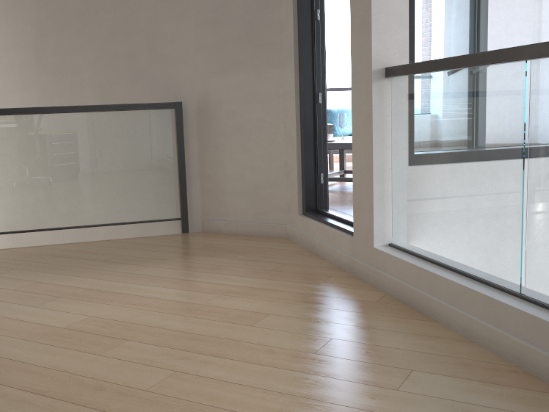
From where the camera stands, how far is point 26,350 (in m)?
2.56

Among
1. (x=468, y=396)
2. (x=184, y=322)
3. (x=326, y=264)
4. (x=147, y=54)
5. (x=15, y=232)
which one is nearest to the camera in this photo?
(x=468, y=396)

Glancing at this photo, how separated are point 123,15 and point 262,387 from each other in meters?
3.79

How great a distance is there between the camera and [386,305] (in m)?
3.03

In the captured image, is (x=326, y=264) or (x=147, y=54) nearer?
(x=326, y=264)

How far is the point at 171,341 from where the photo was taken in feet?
8.61

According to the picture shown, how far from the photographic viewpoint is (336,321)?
2.83m

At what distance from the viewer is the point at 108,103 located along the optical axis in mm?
5300

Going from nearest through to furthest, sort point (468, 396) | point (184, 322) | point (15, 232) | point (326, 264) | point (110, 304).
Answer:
point (468, 396)
point (184, 322)
point (110, 304)
point (326, 264)
point (15, 232)

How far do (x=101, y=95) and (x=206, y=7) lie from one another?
122 cm

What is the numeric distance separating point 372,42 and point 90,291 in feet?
6.32

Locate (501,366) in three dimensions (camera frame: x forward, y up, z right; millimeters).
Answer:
(2312, -558, 790)

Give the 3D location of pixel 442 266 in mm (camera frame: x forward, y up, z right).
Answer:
(2912, -269, 738)

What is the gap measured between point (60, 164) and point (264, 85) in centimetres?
159

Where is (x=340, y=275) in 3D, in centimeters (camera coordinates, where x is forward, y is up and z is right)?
(361, -38, 36)

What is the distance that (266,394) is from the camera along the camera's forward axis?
6.94ft

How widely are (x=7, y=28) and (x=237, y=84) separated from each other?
2.44 meters

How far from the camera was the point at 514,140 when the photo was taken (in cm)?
240

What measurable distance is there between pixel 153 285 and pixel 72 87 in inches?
104

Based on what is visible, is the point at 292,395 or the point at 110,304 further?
the point at 110,304

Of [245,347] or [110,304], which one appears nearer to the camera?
[245,347]

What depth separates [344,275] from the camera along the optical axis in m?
3.59

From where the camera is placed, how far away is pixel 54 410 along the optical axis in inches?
79.9
